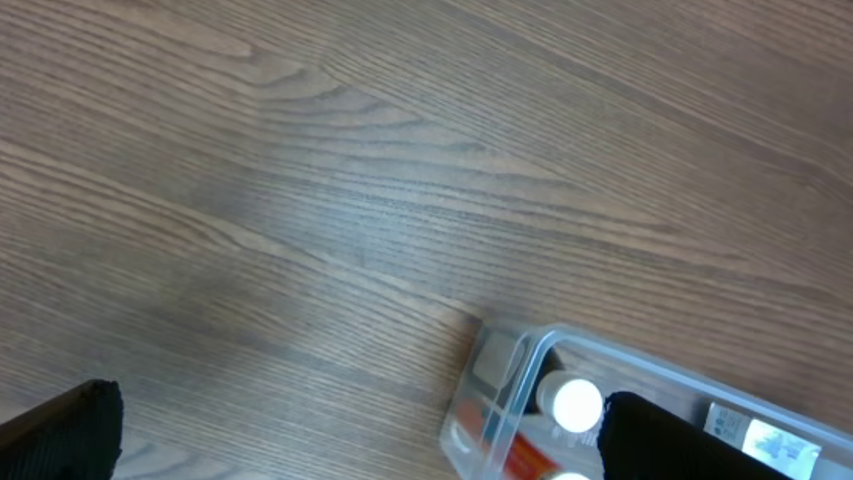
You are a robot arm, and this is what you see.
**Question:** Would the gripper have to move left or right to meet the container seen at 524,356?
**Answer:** Easy: right.

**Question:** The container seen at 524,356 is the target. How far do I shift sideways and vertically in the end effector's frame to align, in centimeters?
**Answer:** Shift 10.2 cm right and 13.5 cm down.

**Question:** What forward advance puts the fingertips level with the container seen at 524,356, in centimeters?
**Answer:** About 17.6 cm along the axis.

